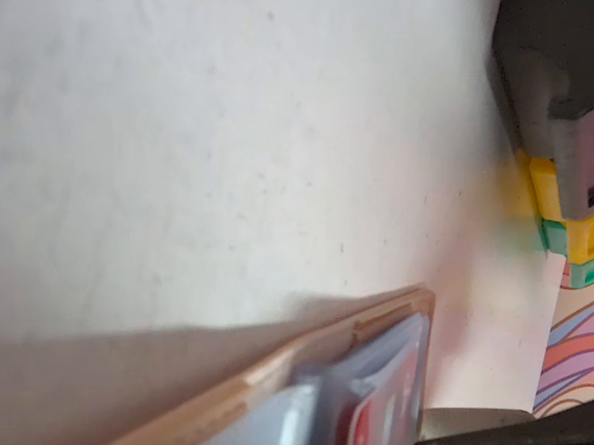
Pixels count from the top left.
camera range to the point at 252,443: 81 mm
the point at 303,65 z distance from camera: 76 mm
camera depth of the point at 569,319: 722 mm
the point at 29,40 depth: 45 mm
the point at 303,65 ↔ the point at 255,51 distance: 11 mm
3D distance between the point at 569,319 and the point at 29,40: 803 mm
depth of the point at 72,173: 49 mm
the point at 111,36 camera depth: 51 mm
